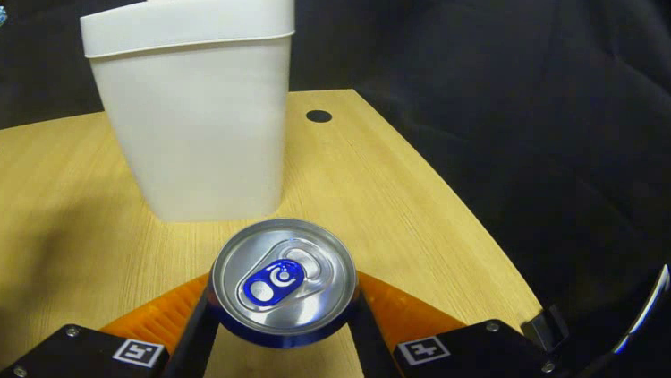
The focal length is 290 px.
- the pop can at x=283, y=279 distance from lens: 11.1 centimetres
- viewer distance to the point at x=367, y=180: 41.9 centimetres
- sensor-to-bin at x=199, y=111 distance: 21.3 centimetres
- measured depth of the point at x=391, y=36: 56.6 centimetres
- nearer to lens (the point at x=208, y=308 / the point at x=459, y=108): the point at x=208, y=308
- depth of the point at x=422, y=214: 37.5 centimetres
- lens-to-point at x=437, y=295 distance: 28.2 centimetres
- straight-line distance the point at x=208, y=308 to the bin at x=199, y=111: 18.2 centimetres
